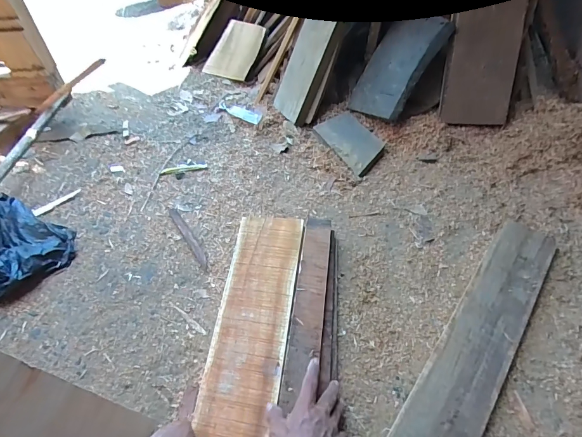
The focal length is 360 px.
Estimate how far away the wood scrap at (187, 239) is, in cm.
86.1
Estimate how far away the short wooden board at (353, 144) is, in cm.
105.6
